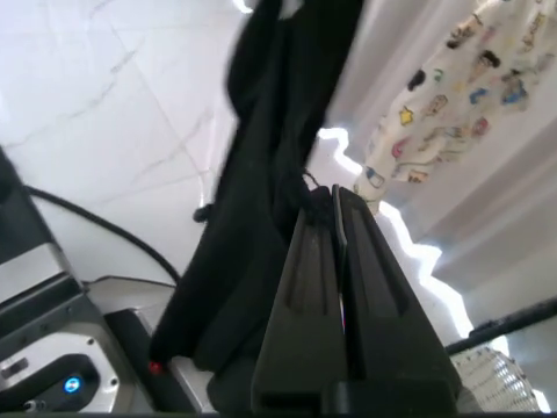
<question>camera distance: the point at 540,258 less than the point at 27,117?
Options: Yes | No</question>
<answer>Yes</answer>
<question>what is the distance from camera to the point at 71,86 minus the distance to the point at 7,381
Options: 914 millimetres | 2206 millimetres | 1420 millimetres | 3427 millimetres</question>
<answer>914 millimetres</answer>
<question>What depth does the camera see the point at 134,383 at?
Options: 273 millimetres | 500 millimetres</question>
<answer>500 millimetres</answer>
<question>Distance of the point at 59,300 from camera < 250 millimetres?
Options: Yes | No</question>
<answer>No</answer>
